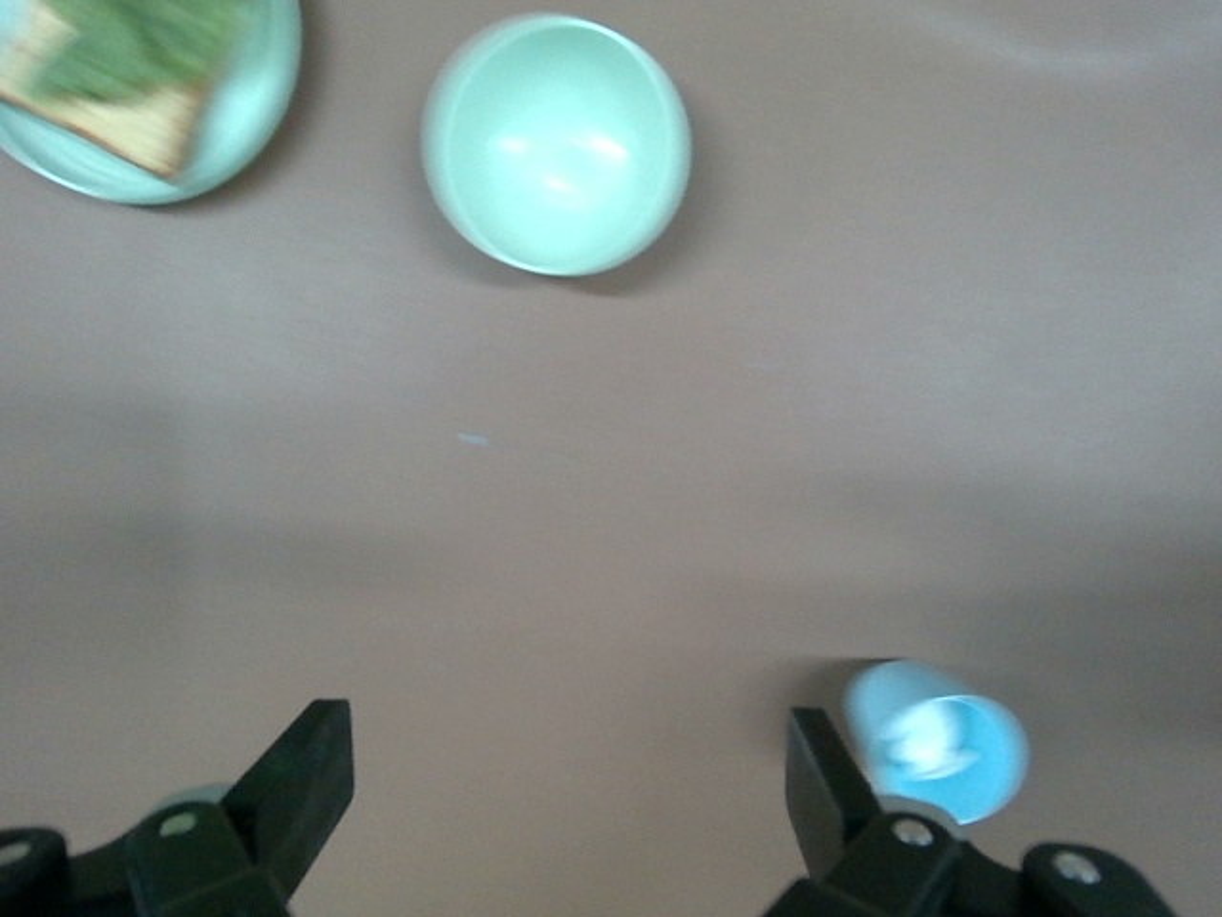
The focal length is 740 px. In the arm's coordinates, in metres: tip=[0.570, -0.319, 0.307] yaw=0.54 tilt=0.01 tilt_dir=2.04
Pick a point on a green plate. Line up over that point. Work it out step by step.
Green plate: pixel (249, 106)
Spot straight below the gripper: (601, 527)
Gap right in the picture: about -0.206 m
Gap up in the picture: about 0.261 m
Picture right, in the arm's axes = (cos(yaw), sin(yaw)) = (cos(0.54), sin(0.54)) = (0.858, 0.514)
Picture up, in the arm's axes = (-sin(yaw), cos(yaw)) = (-0.514, 0.858)
Move = gap right * picture right + gap up * picture up = -0.206 * (0.858, 0.514) + 0.261 * (-0.514, 0.858) = (-0.311, 0.118) m
Target = tip + move = (0.570, -0.319) + (-0.311, 0.118) = (0.259, -0.201) m
Length of the move = sqrt((-0.311)^2 + 0.118^2) = 0.333 m
Lined up before the move (within 0.02 m)? 0.333 >= 0.02, so no
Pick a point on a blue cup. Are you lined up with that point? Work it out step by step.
Blue cup: pixel (944, 746)
Spot straight below the gripper: (601, 527)
Gap right in the picture: about 0.201 m
Gap up in the picture: about -0.129 m
Picture right, in the arm's axes = (cos(yaw), sin(yaw)) = (cos(0.54), sin(0.54)) = (0.858, 0.514)
Picture up, in the arm's axes = (-sin(yaw), cos(yaw)) = (-0.514, 0.858)
Move = gap right * picture right + gap up * picture up = 0.201 * (0.858, 0.514) + (-0.129) * (-0.514, 0.858) = (0.239, -0.007) m
Target = tip + move = (0.570, -0.319) + (0.239, -0.007) = (0.809, -0.326) m
Length of the move = sqrt(0.239^2 + (-0.007)^2) = 0.239 m
Lined up (within 0.02 m)? 0.239 >= 0.02, so no
